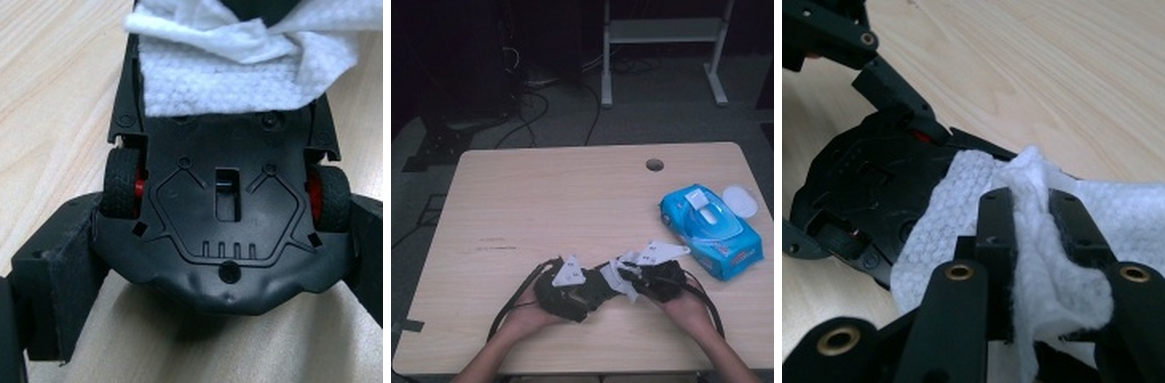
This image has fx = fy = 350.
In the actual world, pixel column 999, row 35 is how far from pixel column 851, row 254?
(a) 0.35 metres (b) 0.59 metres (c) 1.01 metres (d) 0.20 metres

(d) 0.20 metres

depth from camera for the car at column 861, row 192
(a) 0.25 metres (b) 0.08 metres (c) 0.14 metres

(c) 0.14 metres

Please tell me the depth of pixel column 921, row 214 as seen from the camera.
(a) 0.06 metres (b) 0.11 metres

(b) 0.11 metres

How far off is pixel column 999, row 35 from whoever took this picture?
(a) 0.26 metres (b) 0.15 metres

(a) 0.26 metres

